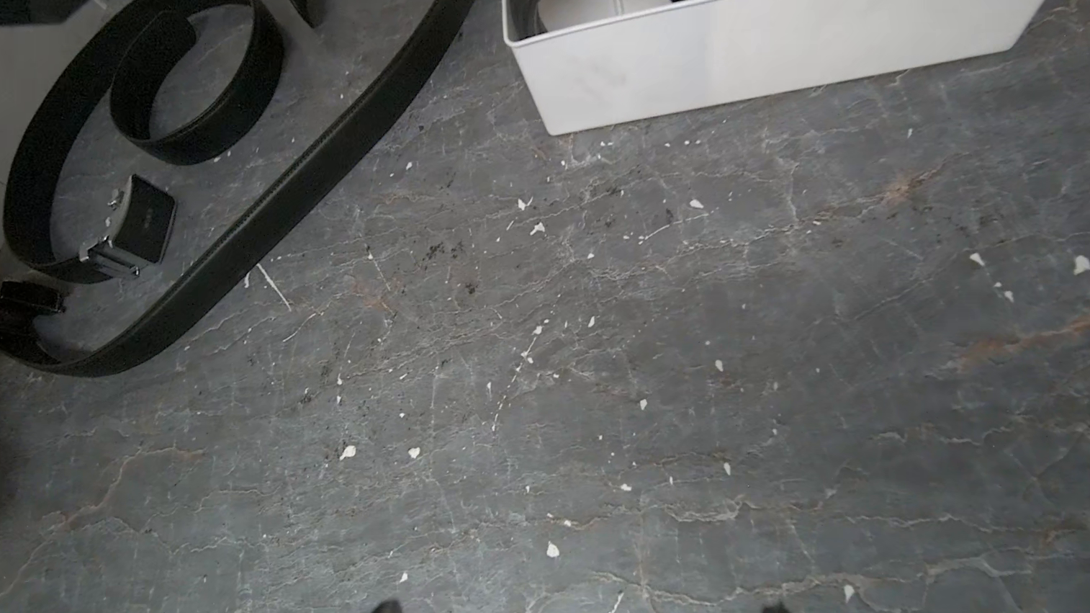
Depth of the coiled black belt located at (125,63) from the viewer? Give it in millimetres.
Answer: 477 millimetres
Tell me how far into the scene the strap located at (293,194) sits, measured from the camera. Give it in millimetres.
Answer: 389 millimetres
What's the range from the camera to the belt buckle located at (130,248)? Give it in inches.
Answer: 16.3 inches
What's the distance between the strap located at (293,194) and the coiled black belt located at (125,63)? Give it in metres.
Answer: 0.280 metres
